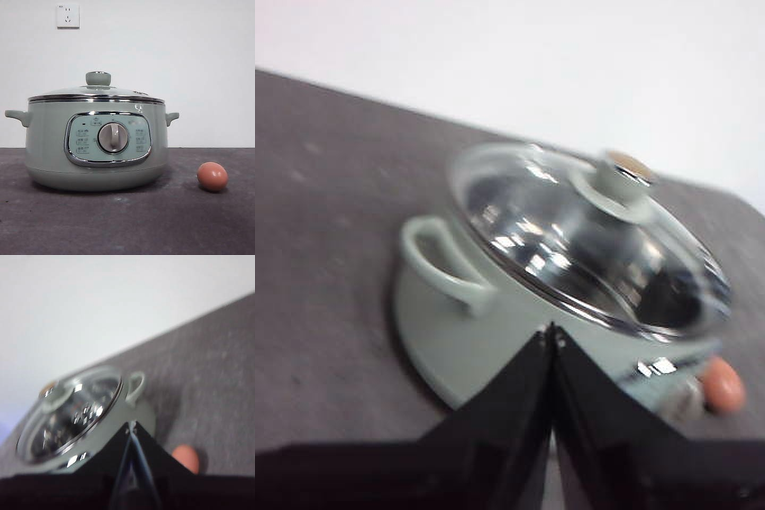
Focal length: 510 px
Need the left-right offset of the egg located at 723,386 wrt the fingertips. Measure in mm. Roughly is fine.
Right 164 mm.
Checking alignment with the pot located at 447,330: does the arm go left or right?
Left.
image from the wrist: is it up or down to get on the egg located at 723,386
Down.
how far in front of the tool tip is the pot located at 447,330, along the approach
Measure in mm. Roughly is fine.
Roughly 169 mm.
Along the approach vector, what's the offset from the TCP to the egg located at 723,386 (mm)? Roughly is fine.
Roughly 295 mm.
